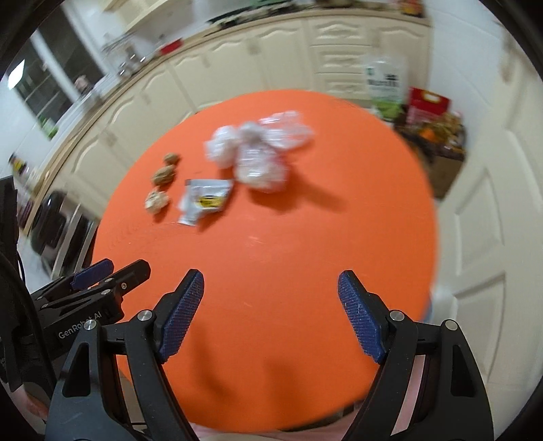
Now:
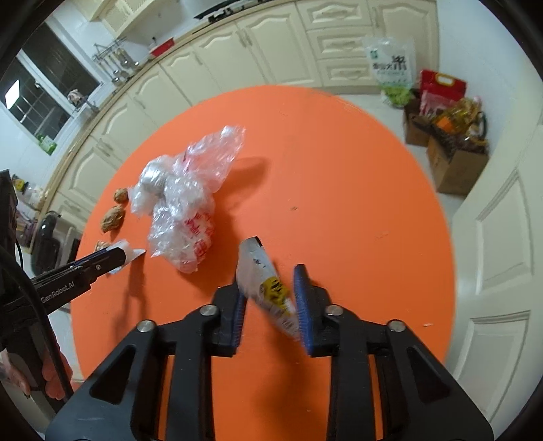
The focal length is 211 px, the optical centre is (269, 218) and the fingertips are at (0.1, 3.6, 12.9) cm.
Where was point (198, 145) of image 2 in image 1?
[273, 119]
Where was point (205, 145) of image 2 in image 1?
[280, 118]
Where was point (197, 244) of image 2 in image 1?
[286, 172]
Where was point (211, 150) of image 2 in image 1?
[284, 123]
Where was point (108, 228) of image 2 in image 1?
[159, 183]
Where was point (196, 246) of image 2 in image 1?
[283, 174]
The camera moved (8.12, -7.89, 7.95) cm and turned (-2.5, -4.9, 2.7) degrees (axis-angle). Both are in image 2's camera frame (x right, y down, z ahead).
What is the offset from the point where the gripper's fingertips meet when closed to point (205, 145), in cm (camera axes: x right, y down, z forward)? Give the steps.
Same point in image 1: (280, 118)
Lens distortion: small
Without the rotation = (280, 118) rotated by (2.5, 4.9, -2.7) degrees = (294, 105)
Parallax in x = 294 - 205 = 89 px
Pixels from centre = 294 - 269 = 25 px
Depth = (focal length * move right - pixels from centre * move ahead) / parallax = (211 * 8.12 - 25 * 7.95) / 89 = (1713.32 - 198.75) / 89 = 1514.57 / 89 = 17.0 cm
Right of the camera ≈ -5.7 cm
Down from the camera ≈ -6.4 cm
From the fingertips = (right, down, depth) - fingertips = (-5.7, -6.4, 17.0) - (0.1, 3.6, 12.9) = (-5.8, -10.0, 4.1) cm
Is that point where the fingertips would close? no
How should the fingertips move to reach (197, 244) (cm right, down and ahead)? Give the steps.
Same point in image 1: (286, 172)
Lens distortion: small
Without the rotation = (286, 172) rotated by (2.5, 4.9, -2.7) degrees = (302, 161)
Parallax in x = 302 - 197 = 105 px
Pixels from centre = 302 - 269 = 33 px
Depth = (focal length * move right - pixels from centre * move ahead) / parallax = (211 * 8.12 - 33 * 7.95) / 105 = (1713.32 - 262.35) / 105 = 1450.97 / 105 = 13.8 cm
Right of the camera ≈ -5.0 cm
Down from the camera ≈ 1.8 cm
From the fingertips = (right, down, depth) - fingertips = (-5.0, 1.8, 13.8) - (0.1, 3.6, 12.9) = (-5.1, -1.8, 0.9) cm
Is that point where the fingertips would close? no
